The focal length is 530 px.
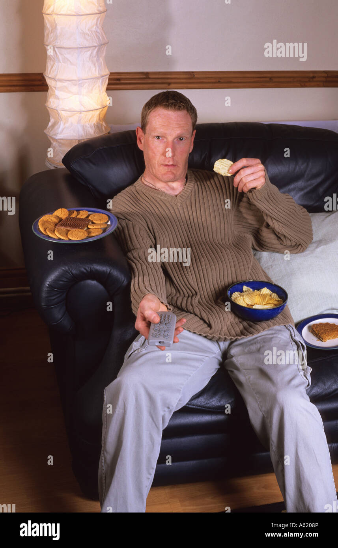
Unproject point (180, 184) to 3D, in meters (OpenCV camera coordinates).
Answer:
(0.04, -0.32, 1.88)

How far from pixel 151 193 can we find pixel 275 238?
0.46 metres

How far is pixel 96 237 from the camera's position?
1.59 m

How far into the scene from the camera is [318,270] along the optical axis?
6.11 feet

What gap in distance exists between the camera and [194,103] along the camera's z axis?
277cm

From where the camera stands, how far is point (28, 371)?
2.27 metres

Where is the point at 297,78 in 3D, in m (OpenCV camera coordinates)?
(0.68, -1.04, 2.80)

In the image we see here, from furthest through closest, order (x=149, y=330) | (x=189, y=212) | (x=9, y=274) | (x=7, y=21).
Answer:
(x=9, y=274) → (x=7, y=21) → (x=189, y=212) → (x=149, y=330)

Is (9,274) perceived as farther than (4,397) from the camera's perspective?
Yes

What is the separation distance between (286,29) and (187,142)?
50.6 inches

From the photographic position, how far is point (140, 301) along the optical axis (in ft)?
5.03

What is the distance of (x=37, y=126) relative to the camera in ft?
8.59

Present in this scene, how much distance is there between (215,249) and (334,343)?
496mm

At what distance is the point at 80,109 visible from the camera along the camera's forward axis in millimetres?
2234

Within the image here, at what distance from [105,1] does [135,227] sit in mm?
1329

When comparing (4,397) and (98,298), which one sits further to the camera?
(4,397)

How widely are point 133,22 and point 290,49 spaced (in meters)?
0.82

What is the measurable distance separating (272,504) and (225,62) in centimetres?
207

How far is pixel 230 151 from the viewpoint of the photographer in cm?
211

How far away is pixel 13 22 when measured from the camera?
7.91ft

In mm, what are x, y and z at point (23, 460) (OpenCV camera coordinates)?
(-497, 638, 1807)

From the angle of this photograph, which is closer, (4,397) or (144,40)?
(4,397)

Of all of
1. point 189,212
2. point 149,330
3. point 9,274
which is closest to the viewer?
point 149,330
